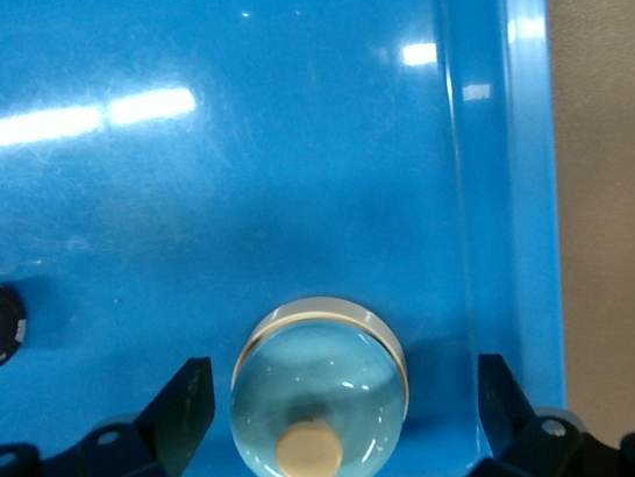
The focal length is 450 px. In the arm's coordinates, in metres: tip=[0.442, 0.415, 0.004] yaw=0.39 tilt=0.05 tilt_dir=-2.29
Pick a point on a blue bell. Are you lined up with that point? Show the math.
Blue bell: pixel (319, 390)
Where the gripper would land: (345, 363)
Error right in the image ≈ -0.006 m
Error up in the image ≈ 0.005 m, after correcting for the viewing angle (in raw pixels, the point is below the landing spot)
Image right, in the arm's axes = (cos(yaw), sin(yaw)) = (cos(0.39), sin(0.39)) = (0.925, 0.380)
Image up, in the arm's axes = (-sin(yaw), cos(yaw)) = (-0.380, 0.925)
Move = error right · image right + error up · image up = -0.006 · (0.925, 0.380) + 0.005 · (-0.380, 0.925) = (-0.007, 0.002) m
New position = tip + move = (0.442, 0.415) + (-0.007, 0.002) = (0.435, 0.417) m
Distance to move = √((-0.007)² + 0.002²) = 0.007 m
Lined up (within 0.02 m)? 0.007 < 0.02, so yes
